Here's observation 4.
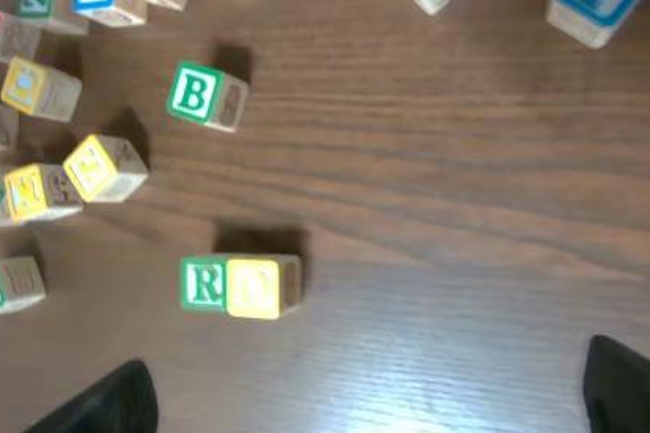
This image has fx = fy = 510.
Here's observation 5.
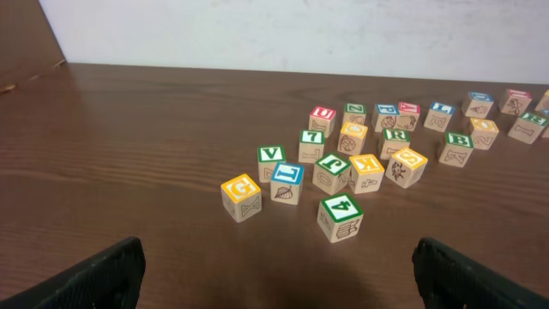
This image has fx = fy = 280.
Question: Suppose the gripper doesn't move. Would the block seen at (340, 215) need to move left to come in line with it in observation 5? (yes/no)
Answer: yes

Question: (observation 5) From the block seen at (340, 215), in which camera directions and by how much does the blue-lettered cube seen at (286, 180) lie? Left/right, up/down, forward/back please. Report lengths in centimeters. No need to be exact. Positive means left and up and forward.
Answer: (5, 3, 3)

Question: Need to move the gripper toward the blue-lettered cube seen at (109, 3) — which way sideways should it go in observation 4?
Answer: left

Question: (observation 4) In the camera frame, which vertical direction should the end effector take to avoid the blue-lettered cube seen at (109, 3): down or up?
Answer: down

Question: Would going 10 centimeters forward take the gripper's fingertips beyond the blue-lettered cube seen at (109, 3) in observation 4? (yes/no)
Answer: no

